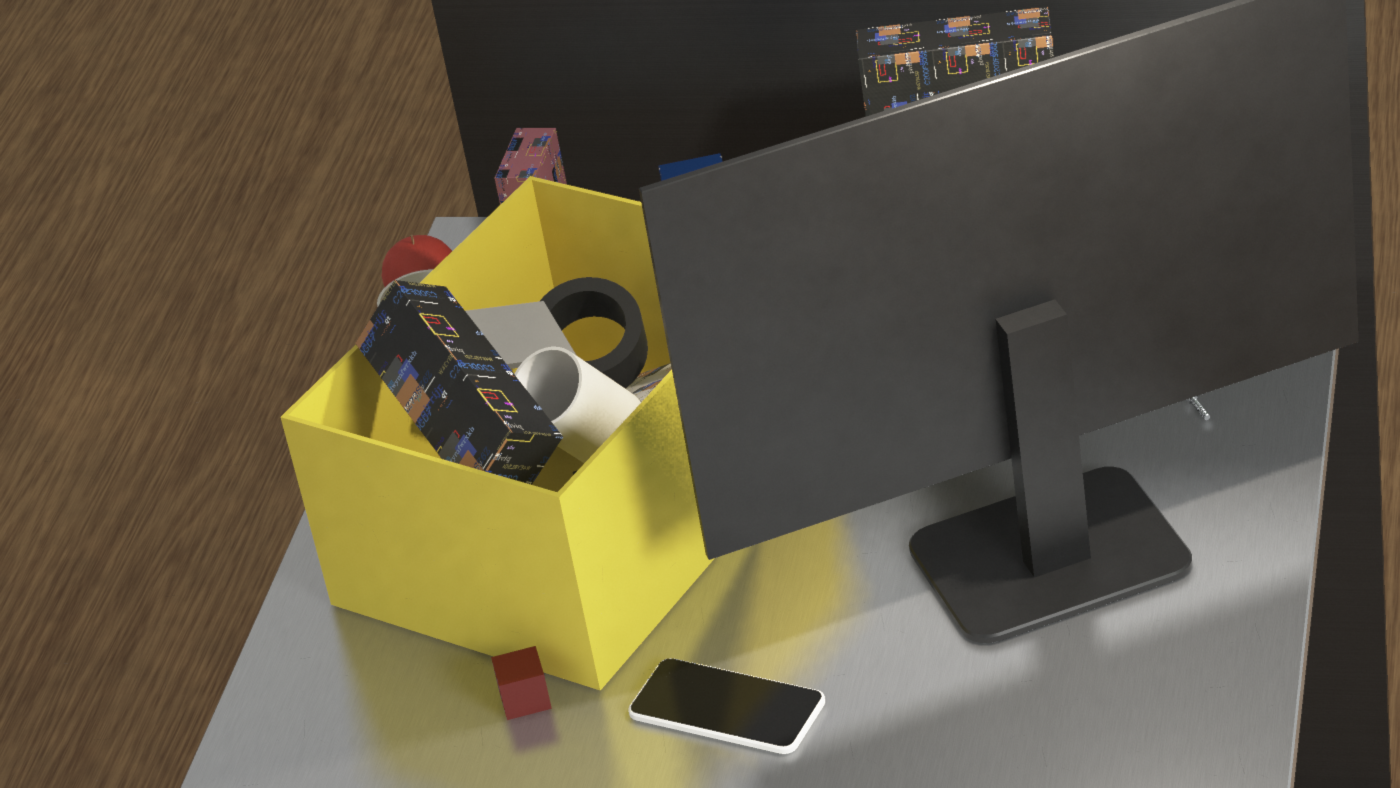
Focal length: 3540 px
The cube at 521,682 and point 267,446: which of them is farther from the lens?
point 267,446
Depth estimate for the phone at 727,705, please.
10.1 ft
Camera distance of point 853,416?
9.9 ft
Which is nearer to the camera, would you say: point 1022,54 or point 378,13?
point 1022,54
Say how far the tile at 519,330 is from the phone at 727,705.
1.4 ft
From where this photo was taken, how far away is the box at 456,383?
10.1 ft
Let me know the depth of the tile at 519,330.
10.7 ft
